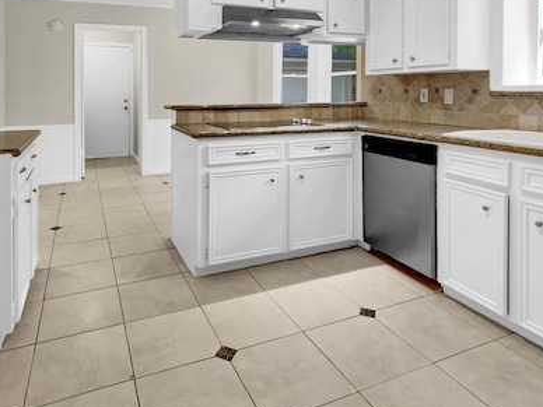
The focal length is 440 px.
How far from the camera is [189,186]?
9.35ft

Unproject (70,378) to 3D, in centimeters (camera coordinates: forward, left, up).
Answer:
(181, 83, -72)

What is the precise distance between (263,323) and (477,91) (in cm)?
215

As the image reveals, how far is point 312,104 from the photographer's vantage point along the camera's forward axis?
12.4ft

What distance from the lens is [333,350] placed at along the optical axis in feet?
6.85

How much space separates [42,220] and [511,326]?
3.67 metres

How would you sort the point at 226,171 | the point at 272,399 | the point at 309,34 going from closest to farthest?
1. the point at 272,399
2. the point at 226,171
3. the point at 309,34

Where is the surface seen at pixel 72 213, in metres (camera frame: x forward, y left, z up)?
(4.16, 1.94, -0.09)

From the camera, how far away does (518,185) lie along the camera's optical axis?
7.04ft

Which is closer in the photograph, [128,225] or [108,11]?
[128,225]

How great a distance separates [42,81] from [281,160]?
13.2 feet

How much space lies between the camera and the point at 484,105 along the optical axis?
308cm

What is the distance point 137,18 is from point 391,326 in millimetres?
5238

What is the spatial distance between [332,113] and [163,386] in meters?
2.79

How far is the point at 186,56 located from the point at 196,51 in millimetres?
162

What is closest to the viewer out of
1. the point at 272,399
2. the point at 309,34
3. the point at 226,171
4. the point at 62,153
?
the point at 272,399

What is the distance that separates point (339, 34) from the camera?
363 centimetres

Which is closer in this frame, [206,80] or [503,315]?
[503,315]

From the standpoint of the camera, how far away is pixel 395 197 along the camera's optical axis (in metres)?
2.94

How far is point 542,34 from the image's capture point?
2932 millimetres

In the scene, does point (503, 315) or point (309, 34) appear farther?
point (309, 34)

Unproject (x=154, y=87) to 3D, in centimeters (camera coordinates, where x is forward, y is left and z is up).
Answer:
(595, 163, 162)

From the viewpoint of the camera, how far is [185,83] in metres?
6.15
